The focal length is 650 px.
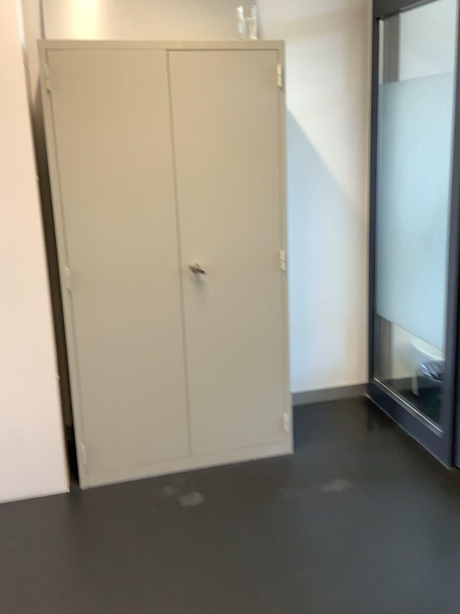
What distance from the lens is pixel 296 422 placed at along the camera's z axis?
11.6ft

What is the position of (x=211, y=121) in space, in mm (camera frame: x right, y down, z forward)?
(-77, -776, 2687)

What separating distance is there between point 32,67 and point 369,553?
88.0 inches

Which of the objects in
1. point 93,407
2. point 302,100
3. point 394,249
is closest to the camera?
point 93,407

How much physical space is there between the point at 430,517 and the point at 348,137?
1.91 metres

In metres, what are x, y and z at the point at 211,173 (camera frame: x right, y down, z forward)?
(-0.08, -0.57, 2.74)

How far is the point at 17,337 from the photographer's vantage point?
2.75 m

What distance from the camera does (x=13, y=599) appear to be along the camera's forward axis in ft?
7.47

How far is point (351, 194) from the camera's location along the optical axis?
3.48m

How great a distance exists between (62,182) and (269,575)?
1.68 metres

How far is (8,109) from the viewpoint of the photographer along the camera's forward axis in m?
2.52

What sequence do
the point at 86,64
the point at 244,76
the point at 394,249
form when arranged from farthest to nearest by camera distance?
the point at 394,249, the point at 244,76, the point at 86,64

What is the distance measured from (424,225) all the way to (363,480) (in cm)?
136

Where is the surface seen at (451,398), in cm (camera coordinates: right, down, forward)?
(99, 41, 290)

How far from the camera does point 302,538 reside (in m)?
2.53

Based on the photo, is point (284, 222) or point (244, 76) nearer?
point (244, 76)

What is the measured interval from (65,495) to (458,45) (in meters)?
2.48

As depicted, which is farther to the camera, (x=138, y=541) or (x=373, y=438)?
(x=373, y=438)

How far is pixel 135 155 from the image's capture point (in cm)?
265

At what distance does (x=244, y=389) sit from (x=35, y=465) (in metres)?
0.98

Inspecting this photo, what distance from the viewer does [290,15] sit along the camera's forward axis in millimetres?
3166

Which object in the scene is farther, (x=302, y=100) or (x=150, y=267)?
(x=302, y=100)

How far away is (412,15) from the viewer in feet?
10.9
